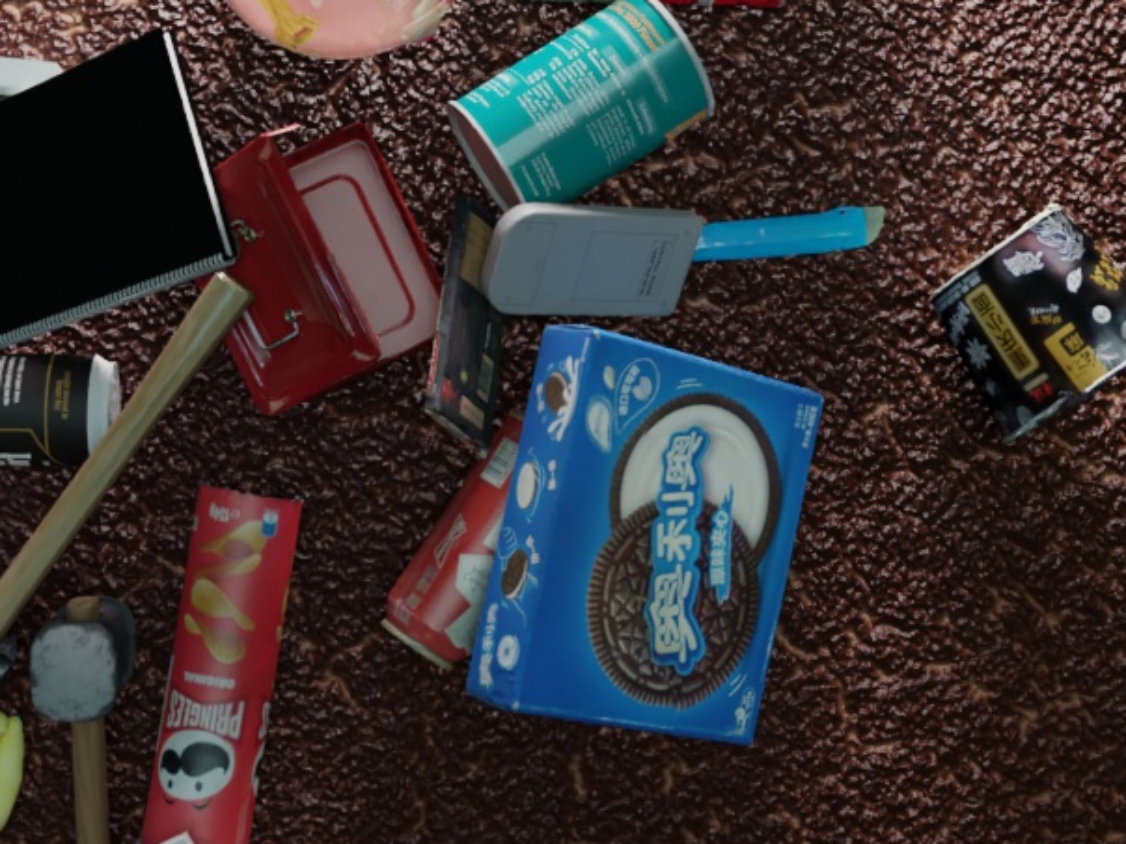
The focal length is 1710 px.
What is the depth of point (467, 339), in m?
1.09
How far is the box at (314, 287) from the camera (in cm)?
110.4
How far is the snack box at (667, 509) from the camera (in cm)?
108.4
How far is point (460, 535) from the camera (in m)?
1.07
